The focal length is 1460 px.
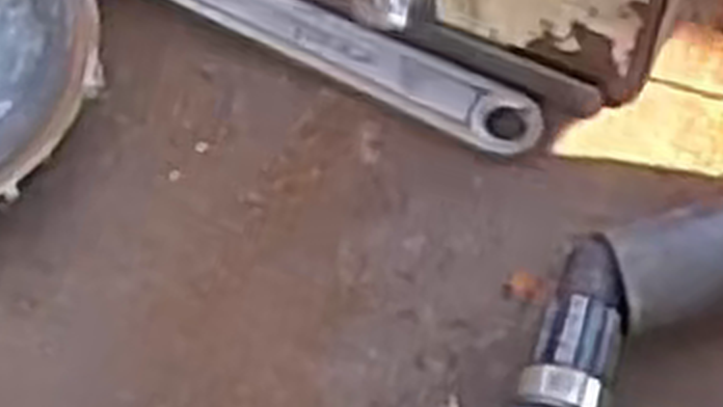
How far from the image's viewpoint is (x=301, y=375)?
1.739ft

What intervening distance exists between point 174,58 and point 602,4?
7.11 inches

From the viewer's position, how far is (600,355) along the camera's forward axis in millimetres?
483

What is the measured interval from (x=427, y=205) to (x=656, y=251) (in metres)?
0.10

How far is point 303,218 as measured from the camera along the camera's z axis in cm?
56.2

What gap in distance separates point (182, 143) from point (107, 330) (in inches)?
3.33

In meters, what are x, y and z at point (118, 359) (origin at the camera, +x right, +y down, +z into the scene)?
(-0.088, 0.056, 0.531)

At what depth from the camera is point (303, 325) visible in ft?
1.77

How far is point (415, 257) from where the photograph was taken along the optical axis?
55.0cm

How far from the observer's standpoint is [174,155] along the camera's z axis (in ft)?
1.89

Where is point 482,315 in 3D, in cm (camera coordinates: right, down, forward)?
(4.4, 4.1, 54.0)

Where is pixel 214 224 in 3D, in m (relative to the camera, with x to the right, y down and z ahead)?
(-0.056, 0.008, 0.559)

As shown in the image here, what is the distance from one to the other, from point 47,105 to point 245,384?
12.9cm

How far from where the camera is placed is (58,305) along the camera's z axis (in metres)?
0.54

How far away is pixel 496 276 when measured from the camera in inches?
21.53

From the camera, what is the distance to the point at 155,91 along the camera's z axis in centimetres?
59.4

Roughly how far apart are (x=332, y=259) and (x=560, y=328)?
0.339 ft

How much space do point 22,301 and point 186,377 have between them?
7.0 cm
